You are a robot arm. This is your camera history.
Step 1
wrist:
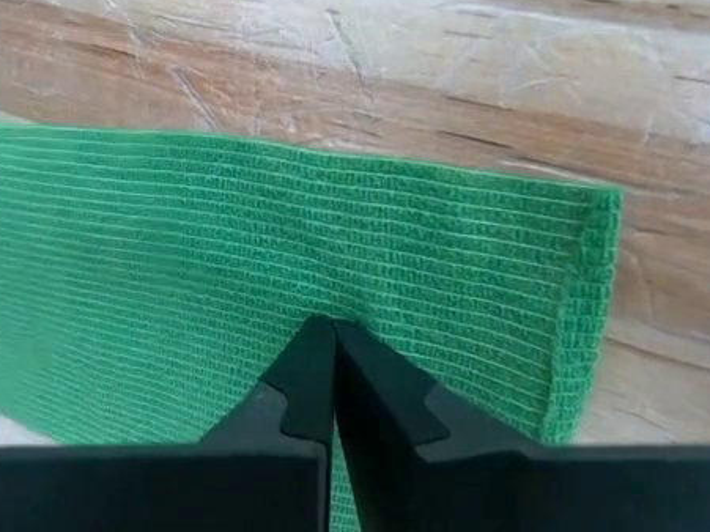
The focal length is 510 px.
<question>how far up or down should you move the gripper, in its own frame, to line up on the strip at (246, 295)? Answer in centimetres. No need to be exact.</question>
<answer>up by 1</answer>
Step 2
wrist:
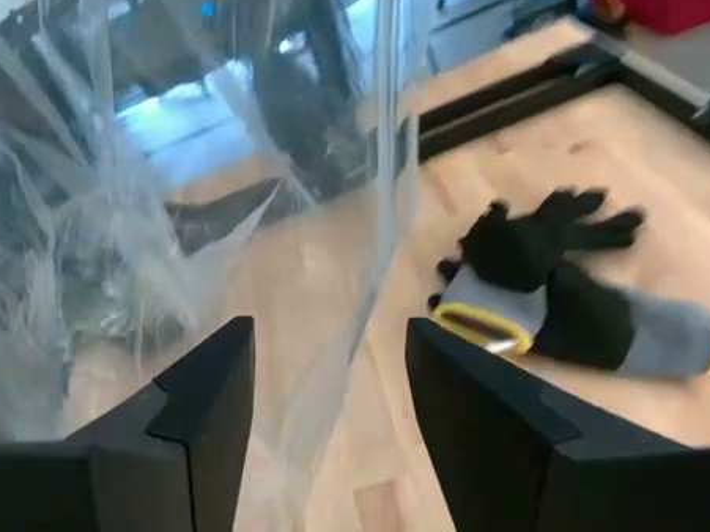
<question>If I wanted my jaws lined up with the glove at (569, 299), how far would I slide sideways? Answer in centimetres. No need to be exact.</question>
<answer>right by 20</answer>
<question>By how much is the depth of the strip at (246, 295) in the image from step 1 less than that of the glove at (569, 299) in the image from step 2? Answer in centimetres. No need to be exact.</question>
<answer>28</answer>
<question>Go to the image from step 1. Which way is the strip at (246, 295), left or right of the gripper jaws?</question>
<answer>left</answer>
